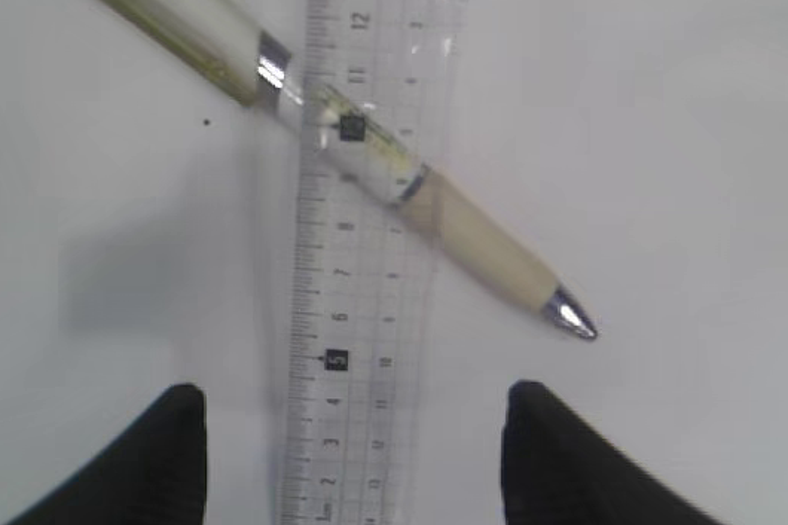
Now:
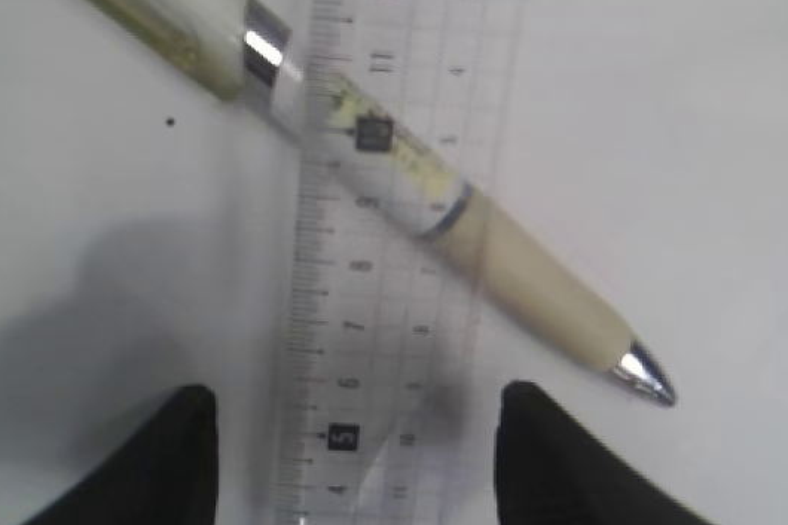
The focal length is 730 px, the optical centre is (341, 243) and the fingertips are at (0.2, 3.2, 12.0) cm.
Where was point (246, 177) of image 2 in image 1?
[261, 161]
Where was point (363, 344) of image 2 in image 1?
[349, 286]
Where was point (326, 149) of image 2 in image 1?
[318, 139]
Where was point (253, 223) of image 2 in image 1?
[266, 195]
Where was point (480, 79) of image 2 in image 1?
[429, 87]
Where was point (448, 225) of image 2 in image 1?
[409, 195]
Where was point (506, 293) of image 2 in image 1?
[456, 249]
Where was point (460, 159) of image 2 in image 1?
[416, 146]
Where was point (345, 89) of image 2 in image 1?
[331, 95]
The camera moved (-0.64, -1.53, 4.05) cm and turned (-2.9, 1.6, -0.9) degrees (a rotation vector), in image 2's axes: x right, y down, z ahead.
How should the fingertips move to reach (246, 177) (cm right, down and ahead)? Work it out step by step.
Match in image 1: (261, 161)
Lens distortion: small
Corrected for the turn = (261, 161) rotated by (2.9, -1.6, 0.9) degrees = (241, 122)
Parallax in y = 122 − 177 = -55 px
Pixels from centre = 122 − 243 = -121 px
Depth = (focal length × move down − pixels from centre × move ahead) ÷ parallax = (730 × (-1.53) − (-121) × 4.05) ÷ (-55) = (-1116.9 − (-490.05)) ÷ (-55) = -626.85 ÷ (-55) = 11.4 cm
Right of the camera = (x − centre x) × depth ÷ focal length = (246 − 341) × 11.4 ÷ 730 = -1.5 cm
Down from the camera = (y − centre y) × depth ÷ focal length = (177 − 243) × 11.4 ÷ 730 = -1.0 cm
Offset = (right, down, depth) − fingertips = (-1.5, -1.0, 11.4) − (0.2, 3.2, 12.0) = (-1.7, -4.2, -0.6) cm
Between the fingers? no
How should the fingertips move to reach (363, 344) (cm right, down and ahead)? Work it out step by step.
Match in image 1: (349, 286)
Lens distortion: small
Corrected for the turn = (349, 286) rotated by (2.9, -1.6, 0.9) degrees = (328, 249)
Parallax in y = 249 − 344 = -95 px
Pixels from centre = 249 − 243 = 6 px
Depth = (focal length × move down − pixels from centre × move ahead) ÷ parallax = (730 × (-1.53) − 6 × 4.05) ÷ (-95) = (-1116.9 − 24.3) ÷ (-95) = -1141.2 ÷ (-95) = 12.0 cm
Right of the camera = (x − centre x) × depth ÷ focal length = (363 − 341) × 12.0 ÷ 730 = 0.4 cm
Down from the camera = (y − centre y) × depth ÷ focal length = (344 − 243) × 12.0 ÷ 730 = 1.7 cm
Offset = (right, down, depth) − fingertips = (0.4, 1.7, 12.0) − (0.2, 3.2, 12.0) = (0.2, -1.5, 0.0) cm
Between the fingers? maybe
